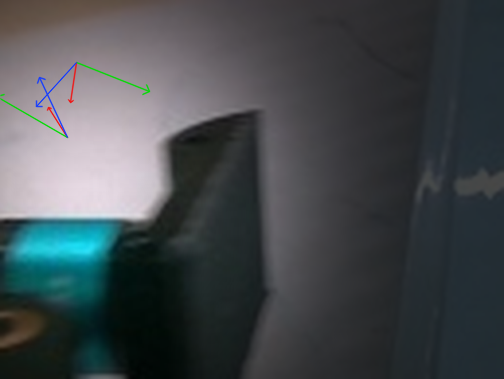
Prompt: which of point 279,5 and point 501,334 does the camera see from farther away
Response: point 279,5

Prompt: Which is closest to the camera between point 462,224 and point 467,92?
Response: point 462,224

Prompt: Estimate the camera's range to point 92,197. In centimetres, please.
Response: 23.6

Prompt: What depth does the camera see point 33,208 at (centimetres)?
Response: 23.3

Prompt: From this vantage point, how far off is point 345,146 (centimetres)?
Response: 24.8

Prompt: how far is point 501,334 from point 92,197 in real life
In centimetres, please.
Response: 11.3

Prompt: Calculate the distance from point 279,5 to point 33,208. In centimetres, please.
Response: 11.3

